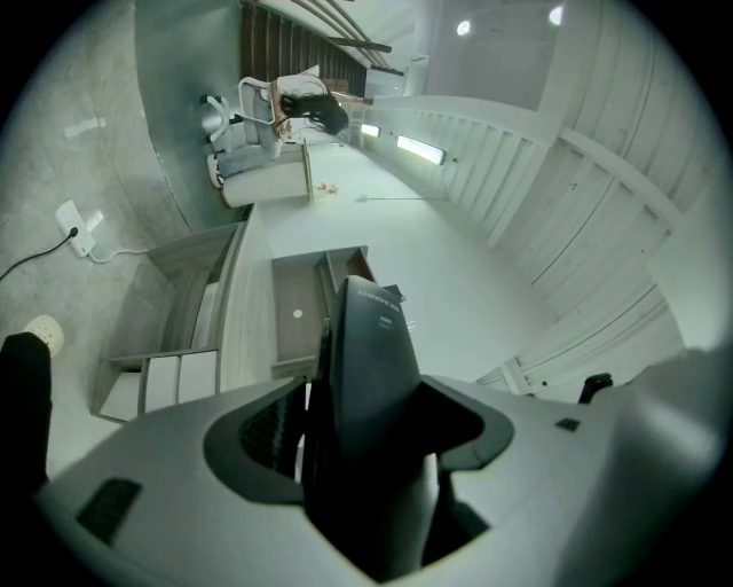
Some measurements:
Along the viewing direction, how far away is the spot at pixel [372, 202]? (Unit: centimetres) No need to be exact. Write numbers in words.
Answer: one hundred eighty-one centimetres
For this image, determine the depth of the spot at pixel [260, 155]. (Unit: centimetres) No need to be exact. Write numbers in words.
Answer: ninety-four centimetres
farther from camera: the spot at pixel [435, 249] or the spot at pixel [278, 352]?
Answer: the spot at pixel [435, 249]
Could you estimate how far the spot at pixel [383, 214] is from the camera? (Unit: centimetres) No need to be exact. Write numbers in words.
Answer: one hundred sixty-four centimetres
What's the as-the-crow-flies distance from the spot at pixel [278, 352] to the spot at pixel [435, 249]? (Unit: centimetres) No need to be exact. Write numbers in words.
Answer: one hundred thirty-six centimetres
